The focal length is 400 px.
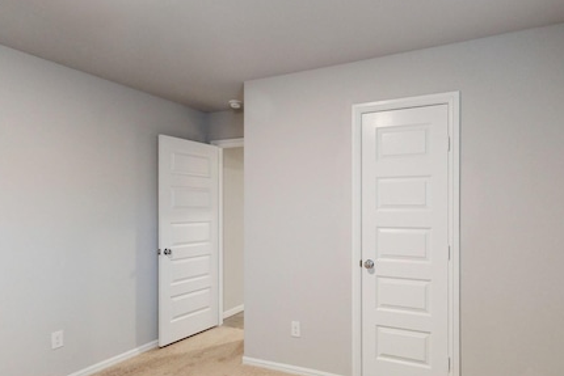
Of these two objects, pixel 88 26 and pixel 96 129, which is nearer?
pixel 88 26

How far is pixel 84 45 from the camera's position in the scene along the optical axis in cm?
285

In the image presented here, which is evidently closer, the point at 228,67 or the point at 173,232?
the point at 228,67

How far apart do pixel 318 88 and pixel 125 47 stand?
1390 millimetres

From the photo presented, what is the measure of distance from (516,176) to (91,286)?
3.33 metres

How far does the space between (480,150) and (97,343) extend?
11.0 ft

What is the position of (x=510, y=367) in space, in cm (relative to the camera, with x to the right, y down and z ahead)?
(145, 113, 231)

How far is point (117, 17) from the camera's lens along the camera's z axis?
2427 mm

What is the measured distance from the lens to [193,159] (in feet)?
14.0

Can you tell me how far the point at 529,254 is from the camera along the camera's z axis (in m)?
2.30

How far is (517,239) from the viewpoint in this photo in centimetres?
234

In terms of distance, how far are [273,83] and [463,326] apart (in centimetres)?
238

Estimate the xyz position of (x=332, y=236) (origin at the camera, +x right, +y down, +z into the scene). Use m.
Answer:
(0.40, 0.38, 3.03)

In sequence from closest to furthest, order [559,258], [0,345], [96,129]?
[559,258]
[0,345]
[96,129]

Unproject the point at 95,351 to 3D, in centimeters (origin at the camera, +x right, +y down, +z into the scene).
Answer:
(-154, 137, 336)

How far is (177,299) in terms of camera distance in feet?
13.1

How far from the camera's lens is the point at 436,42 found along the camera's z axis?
2.62 m

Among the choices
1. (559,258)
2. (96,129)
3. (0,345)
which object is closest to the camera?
(559,258)

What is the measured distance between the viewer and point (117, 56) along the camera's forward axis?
10.0ft

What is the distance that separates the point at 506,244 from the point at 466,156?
24.6 inches

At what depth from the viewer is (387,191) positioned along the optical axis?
2819 millimetres

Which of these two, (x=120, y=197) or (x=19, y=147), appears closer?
(x=19, y=147)

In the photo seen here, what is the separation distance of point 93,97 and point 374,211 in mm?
2505
